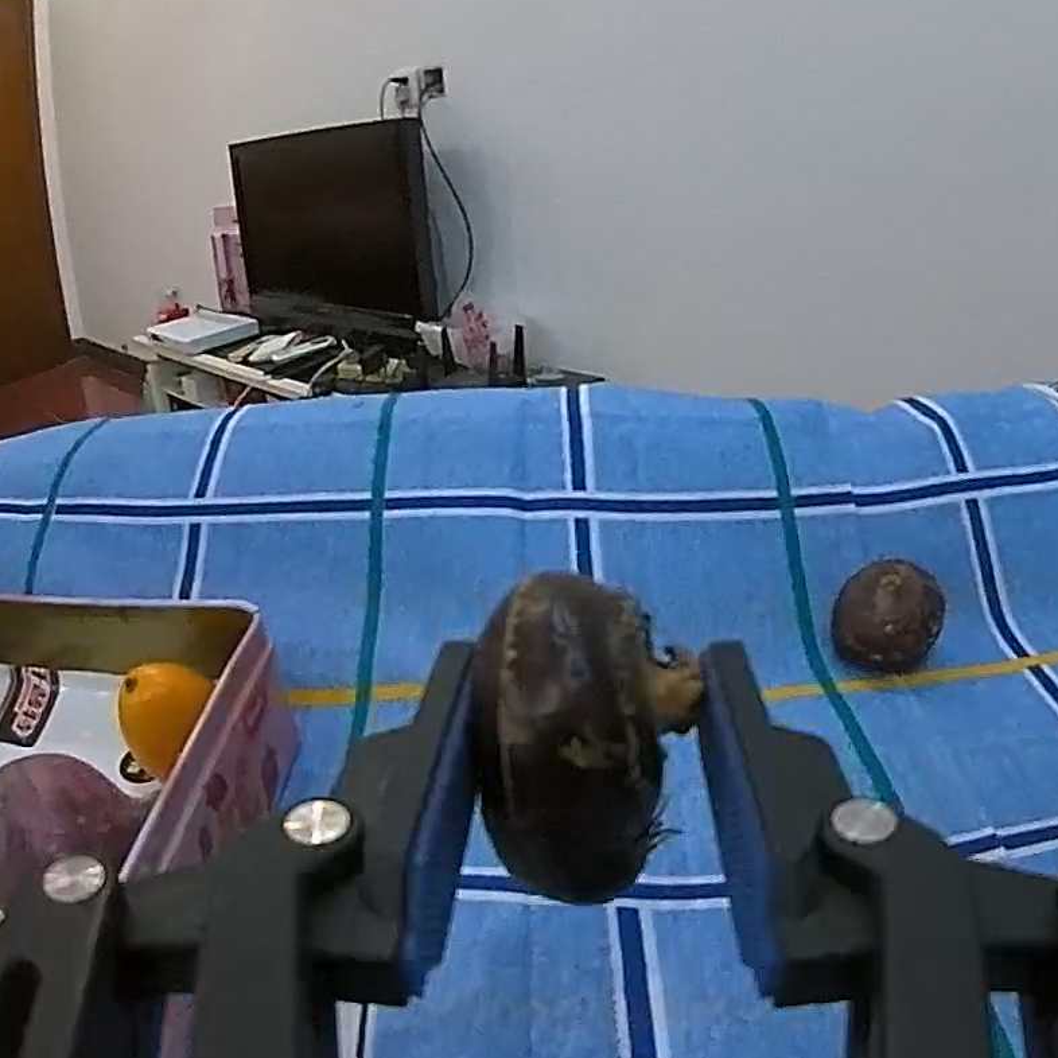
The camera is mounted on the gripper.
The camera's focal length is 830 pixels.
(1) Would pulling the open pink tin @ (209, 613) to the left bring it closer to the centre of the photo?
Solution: no
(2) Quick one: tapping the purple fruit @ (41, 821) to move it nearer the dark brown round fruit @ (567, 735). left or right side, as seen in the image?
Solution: left
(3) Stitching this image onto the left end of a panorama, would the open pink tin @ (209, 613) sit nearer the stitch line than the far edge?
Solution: no
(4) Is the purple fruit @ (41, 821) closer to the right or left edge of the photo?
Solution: left
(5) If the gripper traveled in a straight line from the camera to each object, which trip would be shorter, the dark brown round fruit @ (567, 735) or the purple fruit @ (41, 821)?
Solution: the dark brown round fruit
